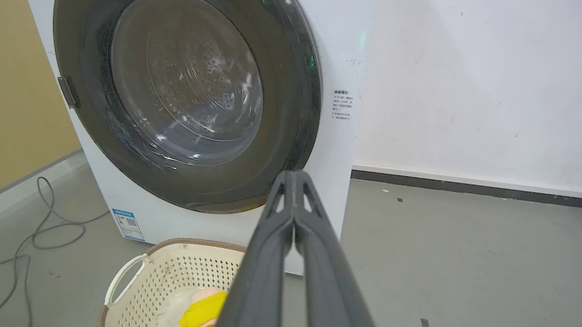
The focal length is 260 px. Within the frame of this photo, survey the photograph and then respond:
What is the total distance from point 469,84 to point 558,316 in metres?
0.658

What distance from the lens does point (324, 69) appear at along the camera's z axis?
1.258ft

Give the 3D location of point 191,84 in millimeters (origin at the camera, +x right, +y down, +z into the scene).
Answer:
(-195, -155, 502)

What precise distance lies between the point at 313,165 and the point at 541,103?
83.4 centimetres

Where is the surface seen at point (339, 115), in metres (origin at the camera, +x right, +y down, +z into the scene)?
(0.076, -0.077, 0.414)

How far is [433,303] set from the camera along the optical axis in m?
0.612

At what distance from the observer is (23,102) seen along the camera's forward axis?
87.6cm

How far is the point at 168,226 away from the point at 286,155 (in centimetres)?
41.5

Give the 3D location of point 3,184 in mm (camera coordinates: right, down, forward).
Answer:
(-1016, 73, 847)

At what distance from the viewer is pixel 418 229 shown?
32.57 inches

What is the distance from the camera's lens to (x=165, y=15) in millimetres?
421

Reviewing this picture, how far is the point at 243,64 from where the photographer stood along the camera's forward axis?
455 millimetres

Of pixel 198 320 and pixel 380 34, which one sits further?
pixel 380 34

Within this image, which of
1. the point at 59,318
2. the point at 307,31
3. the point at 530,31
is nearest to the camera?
the point at 307,31

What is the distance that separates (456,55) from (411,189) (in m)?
0.491

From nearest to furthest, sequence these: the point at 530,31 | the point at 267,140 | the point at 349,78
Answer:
the point at 349,78, the point at 267,140, the point at 530,31

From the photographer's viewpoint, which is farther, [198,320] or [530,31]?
[530,31]

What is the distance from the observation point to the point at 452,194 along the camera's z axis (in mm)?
988

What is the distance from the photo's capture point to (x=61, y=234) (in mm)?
782

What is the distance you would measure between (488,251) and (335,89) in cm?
72.9

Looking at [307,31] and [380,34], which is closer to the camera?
[307,31]

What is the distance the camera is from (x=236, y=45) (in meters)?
0.432

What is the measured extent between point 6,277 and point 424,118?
1332 millimetres
